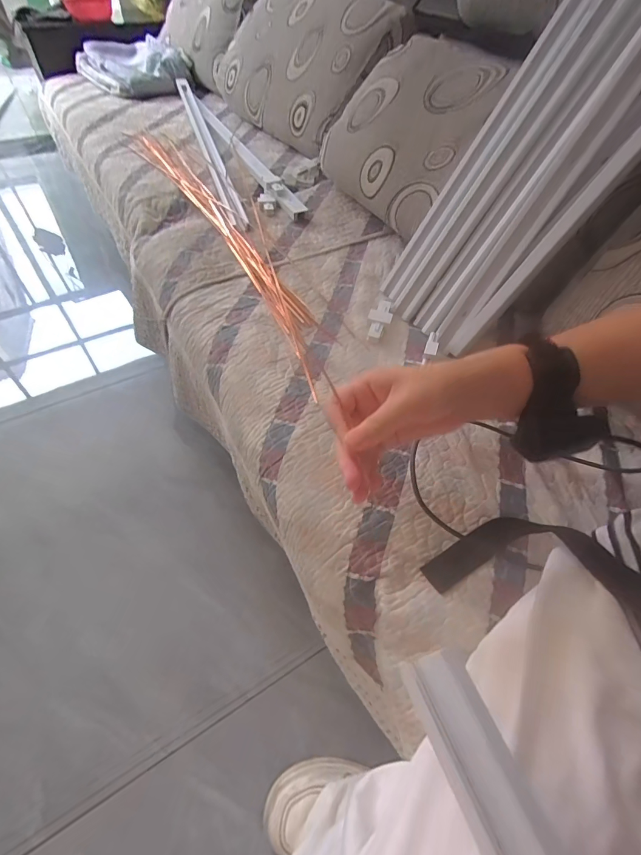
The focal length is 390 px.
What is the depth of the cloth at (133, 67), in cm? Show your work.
Opposite edges: (77, 73), (190, 60)
True size ≈ 35.6 cm
Size in pixels = sqrt((190 - 77)^2 + (73 - 60)^2) = 114 px
Depth = focal length * true size / size in pixels = 390 * 35.6 / 114 = 121.8 cm
